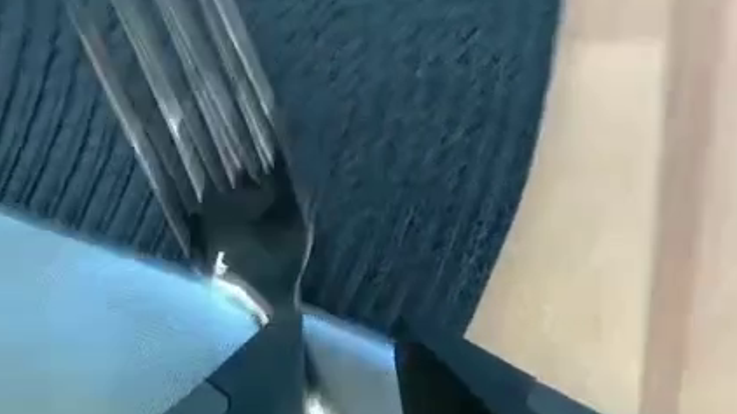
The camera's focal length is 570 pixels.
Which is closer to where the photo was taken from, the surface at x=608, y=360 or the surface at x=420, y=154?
the surface at x=420, y=154
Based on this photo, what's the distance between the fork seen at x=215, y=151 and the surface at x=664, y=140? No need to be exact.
103mm
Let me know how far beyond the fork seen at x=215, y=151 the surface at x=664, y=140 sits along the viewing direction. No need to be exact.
34mm
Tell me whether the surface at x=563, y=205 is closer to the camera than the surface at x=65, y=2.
no
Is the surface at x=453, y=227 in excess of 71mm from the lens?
yes
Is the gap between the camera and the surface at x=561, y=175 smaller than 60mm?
no
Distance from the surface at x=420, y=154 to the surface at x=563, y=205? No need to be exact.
39mm
